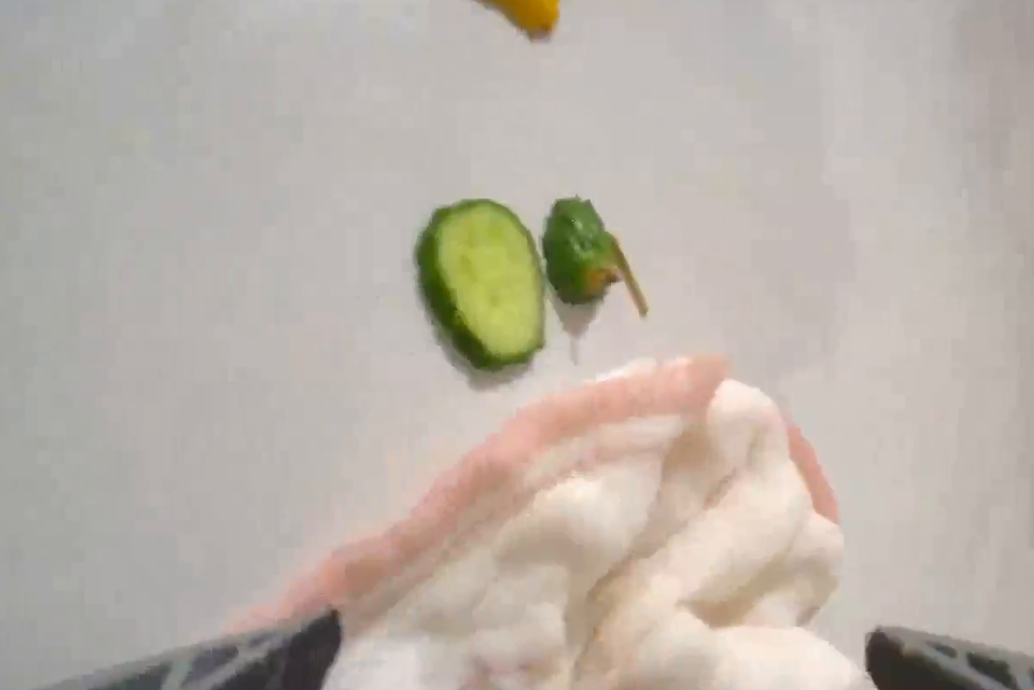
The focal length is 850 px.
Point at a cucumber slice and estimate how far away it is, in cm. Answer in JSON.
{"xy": [481, 278], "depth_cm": 14.9}
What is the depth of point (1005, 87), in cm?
50.2
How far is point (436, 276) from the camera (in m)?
0.143
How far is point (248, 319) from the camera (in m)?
0.119
